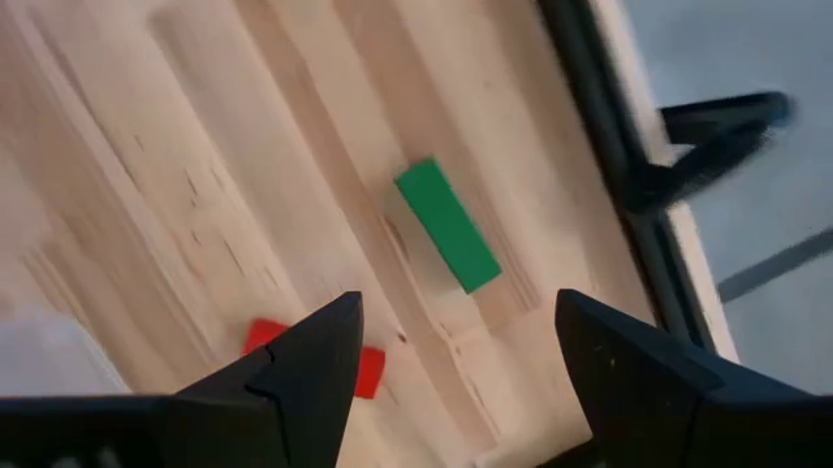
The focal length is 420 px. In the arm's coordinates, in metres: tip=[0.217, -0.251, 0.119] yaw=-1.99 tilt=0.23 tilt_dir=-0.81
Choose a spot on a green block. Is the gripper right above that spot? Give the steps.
Green block: pixel (448, 225)
Where the gripper would land: (423, 234)
Error right in the image ≈ 0.012 m
Error up in the image ≈ 0.007 m
Image right, in the arm's axes = (cos(yaw), sin(yaw)) = (cos(-1.99), sin(-1.99)) = (-0.407, -0.913)
Image up, in the arm's axes = (-sin(yaw), cos(yaw)) = (0.913, -0.407)
Move = error right * image right + error up * image up = 0.012 * (-0.407, -0.913) + 0.007 * (0.913, -0.407) = (0.002, -0.014) m
Target = tip + move = (0.217, -0.251) + (0.002, -0.014) = (0.219, -0.265) m
Distance to move = sqrt(0.002^2 + (-0.014)^2) = 0.014 m
Lined up (within 0.02 m)? 0.014 < 0.02, so yes
